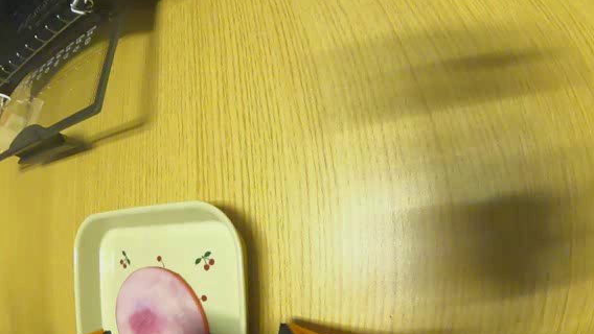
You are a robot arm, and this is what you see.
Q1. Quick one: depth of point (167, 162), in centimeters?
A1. 20.9

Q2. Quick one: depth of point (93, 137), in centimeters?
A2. 25.3

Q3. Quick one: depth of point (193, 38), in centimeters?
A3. 22.6

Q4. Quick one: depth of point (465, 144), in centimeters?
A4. 14.2

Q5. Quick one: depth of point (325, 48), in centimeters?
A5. 18.1

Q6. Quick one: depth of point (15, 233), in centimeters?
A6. 29.3

